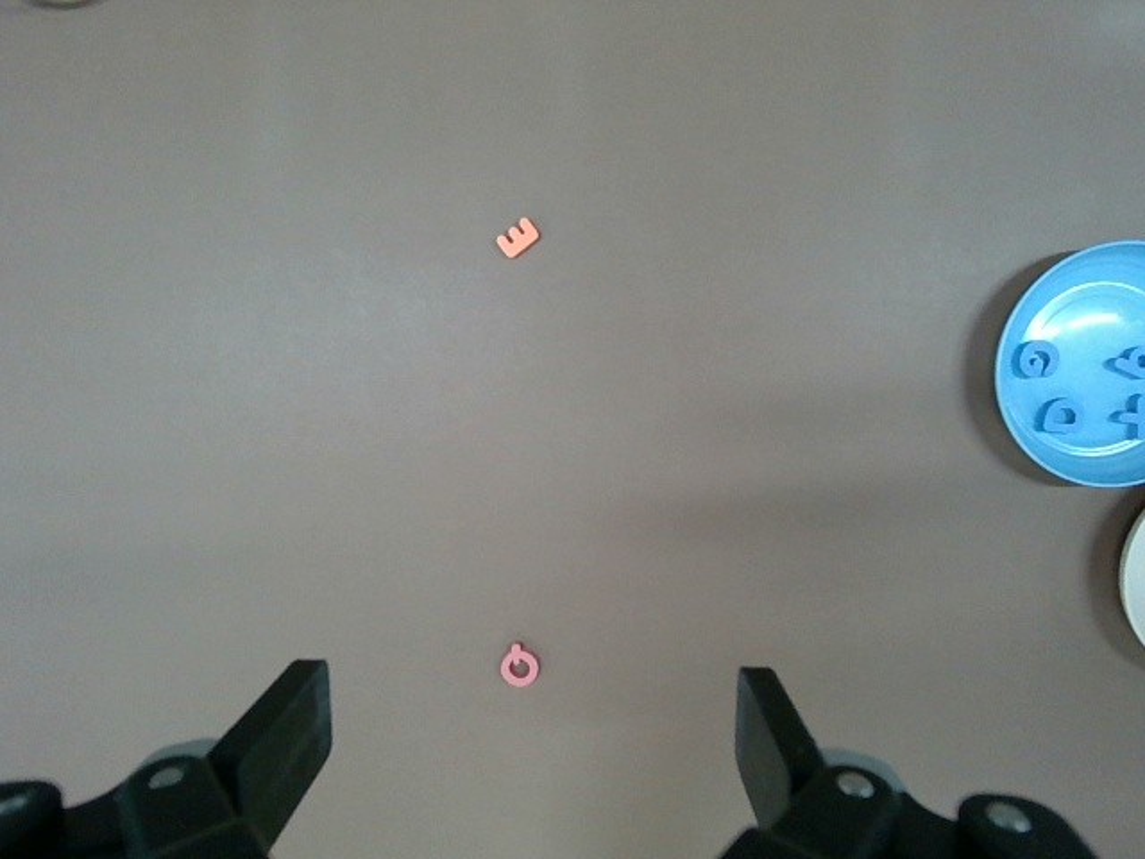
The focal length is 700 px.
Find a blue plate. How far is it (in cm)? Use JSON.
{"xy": [1070, 349], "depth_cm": 57.6}
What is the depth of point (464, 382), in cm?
59.0
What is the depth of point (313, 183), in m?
0.574
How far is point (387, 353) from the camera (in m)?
0.588
